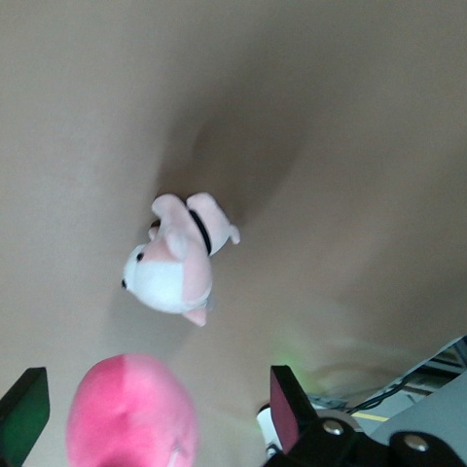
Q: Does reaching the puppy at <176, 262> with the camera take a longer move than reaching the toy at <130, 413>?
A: Yes
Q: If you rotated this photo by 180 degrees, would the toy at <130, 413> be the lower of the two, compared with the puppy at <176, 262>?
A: No
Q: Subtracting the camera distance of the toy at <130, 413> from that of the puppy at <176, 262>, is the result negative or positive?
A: Positive
